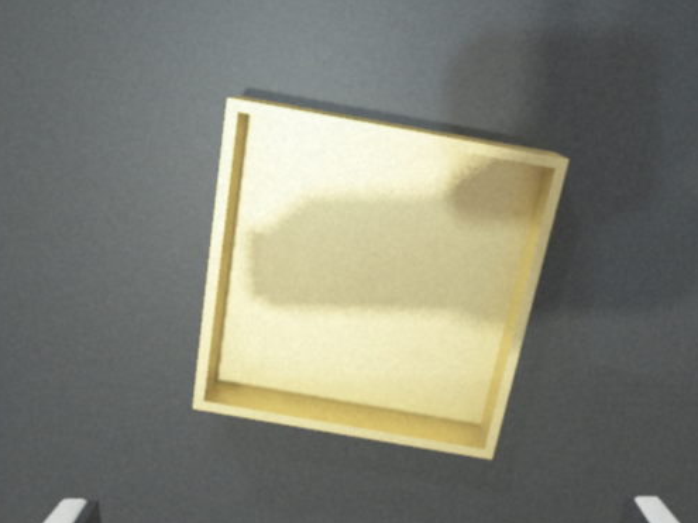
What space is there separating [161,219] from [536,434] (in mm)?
167

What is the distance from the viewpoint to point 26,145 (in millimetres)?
251

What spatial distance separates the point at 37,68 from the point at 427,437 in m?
0.19

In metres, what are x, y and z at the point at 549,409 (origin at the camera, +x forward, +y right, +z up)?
(0.268, 0.079, -0.058)

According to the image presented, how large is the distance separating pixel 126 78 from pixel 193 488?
16.4 cm

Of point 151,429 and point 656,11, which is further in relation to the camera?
point 151,429

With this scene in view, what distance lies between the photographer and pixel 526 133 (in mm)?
240

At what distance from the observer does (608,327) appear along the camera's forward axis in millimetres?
257

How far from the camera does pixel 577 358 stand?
0.857 feet

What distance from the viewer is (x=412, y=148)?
0.788 ft

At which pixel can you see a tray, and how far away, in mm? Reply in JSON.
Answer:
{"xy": [371, 275], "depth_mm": 254}

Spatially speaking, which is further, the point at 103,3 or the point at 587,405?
the point at 587,405

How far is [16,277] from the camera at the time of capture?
26.5cm

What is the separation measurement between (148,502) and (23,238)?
0.391 feet

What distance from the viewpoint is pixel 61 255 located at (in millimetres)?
262

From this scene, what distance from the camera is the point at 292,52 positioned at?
23.7 centimetres

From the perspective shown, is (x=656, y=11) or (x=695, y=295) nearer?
(x=656, y=11)

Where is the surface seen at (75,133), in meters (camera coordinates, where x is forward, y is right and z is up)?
(0.249, -0.097, 0.046)
